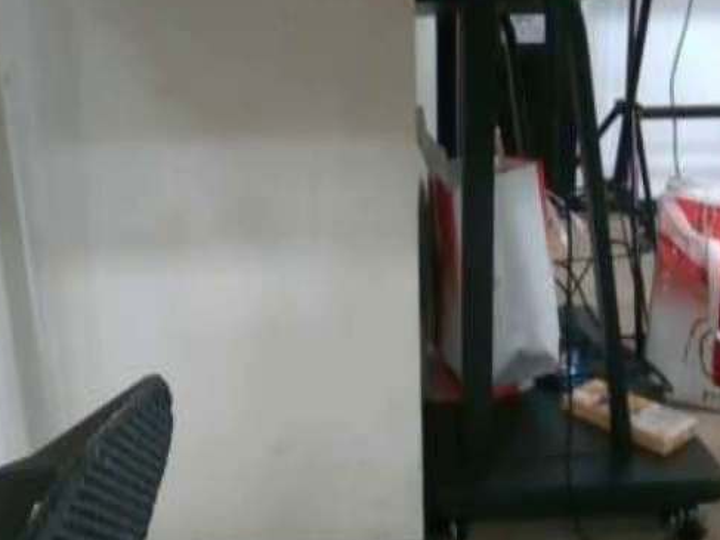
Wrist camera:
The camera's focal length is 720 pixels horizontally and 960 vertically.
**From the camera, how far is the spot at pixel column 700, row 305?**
~127.1 cm

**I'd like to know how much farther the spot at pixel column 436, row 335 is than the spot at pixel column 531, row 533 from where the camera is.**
~16.7 cm

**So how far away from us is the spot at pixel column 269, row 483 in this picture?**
~89.9 cm

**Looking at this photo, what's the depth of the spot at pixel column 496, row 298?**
~105.2 cm

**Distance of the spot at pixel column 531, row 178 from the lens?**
~107.5 cm

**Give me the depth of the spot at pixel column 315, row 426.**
~88.3 cm

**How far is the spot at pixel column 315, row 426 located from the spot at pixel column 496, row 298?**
~32.6 cm

